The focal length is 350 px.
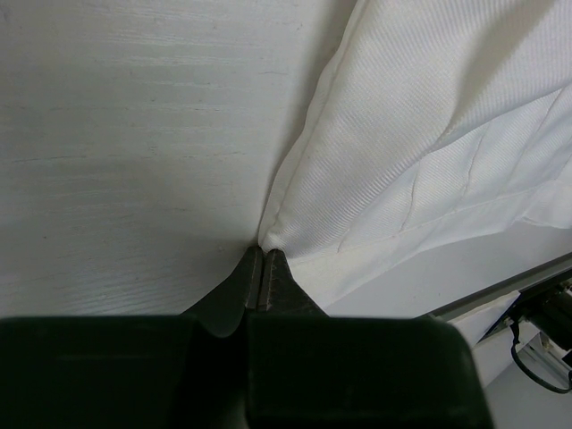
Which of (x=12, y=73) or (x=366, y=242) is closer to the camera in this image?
(x=12, y=73)

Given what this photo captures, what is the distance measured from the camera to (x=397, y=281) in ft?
0.777

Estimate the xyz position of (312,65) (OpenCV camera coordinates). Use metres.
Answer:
(0.010, -0.046, 0.105)

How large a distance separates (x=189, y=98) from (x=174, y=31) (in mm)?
17

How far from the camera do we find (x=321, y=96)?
4.41 inches

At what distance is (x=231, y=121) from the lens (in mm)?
105

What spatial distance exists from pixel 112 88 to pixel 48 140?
20 mm

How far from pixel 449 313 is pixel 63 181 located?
0.355 m

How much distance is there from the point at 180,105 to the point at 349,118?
5.6 centimetres

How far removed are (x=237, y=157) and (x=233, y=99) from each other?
0.020 meters

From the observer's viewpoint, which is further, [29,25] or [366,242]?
[366,242]

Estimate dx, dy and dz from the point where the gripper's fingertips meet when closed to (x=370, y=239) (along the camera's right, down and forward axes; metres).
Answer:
(0.052, -0.006, 0.029)

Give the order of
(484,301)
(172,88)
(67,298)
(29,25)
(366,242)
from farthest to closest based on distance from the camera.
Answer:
(484,301)
(366,242)
(67,298)
(172,88)
(29,25)

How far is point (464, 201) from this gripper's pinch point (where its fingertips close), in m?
0.121

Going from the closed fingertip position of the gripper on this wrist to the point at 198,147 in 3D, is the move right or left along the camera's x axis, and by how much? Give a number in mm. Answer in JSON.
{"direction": "left", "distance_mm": 19}

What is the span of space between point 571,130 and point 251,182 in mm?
201

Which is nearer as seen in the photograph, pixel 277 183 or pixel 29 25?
pixel 29 25

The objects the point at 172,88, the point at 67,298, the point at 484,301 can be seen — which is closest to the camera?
the point at 172,88

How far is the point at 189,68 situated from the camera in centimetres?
9.0

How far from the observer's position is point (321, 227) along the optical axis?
145 millimetres

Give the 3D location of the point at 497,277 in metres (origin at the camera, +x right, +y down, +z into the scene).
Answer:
(0.223, 0.061, 0.356)

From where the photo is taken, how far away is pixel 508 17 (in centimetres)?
12.1

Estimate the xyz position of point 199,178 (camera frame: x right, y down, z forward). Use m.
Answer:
(-0.025, -0.013, 0.112)

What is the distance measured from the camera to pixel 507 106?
0.460 feet

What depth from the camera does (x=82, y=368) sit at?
3.1cm

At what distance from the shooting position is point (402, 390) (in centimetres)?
3.0

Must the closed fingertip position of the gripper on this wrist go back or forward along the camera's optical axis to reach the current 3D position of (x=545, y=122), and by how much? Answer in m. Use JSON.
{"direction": "forward", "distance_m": 0.032}
